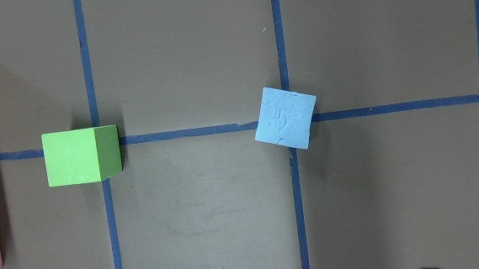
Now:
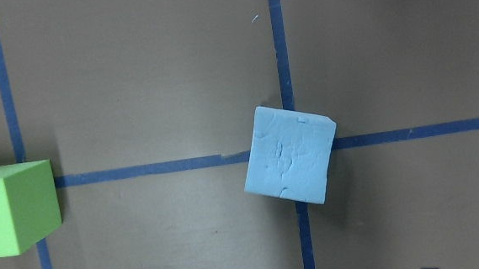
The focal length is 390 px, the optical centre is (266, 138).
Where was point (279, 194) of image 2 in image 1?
[278, 142]
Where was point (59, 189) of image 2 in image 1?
[122, 146]
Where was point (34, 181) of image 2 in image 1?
[109, 136]
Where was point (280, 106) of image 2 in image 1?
[280, 88]
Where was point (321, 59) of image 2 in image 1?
[308, 58]
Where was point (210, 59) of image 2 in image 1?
[232, 56]
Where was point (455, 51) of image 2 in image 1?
[399, 54]
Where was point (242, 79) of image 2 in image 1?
[254, 70]
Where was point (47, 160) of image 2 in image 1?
[114, 125]
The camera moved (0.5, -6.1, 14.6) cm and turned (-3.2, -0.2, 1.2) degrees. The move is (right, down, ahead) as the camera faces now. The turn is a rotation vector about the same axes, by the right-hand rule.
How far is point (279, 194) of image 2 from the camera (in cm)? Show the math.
Match in image 1: (278, 142)
Lens distortion: small
Corrected for the turn = (278, 142) rotated by (3.2, 0.2, -1.2) degrees = (279, 120)
Parallax in y = 120 - 194 = -74 px
Pixels from centre = 120 - 138 = -18 px
Depth = (focal length · move down - pixels from centre · move ahead) / parallax = (390 · (-6.1) - (-18) · 14.6) / (-74) = (-2379 - (-262.8)) / (-74) = -2116.2 / (-74) = 28.6 cm
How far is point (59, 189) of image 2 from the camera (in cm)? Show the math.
Match in image 1: (122, 146)
Lens distortion: small
Corrected for the turn = (122, 146) rotated by (3.2, 0.2, -1.2) degrees = (123, 127)
Parallax in x = 123 - 59 = 64 px
Pixels from centre = 123 - 266 = -143 px
Depth = (focal length · move right - pixels from centre · move ahead) / parallax = (390 · 0.5 - (-143) · 14.6) / 64 = (195 - (-2087.8)) / 64 = 2282.8 / 64 = 35.7 cm
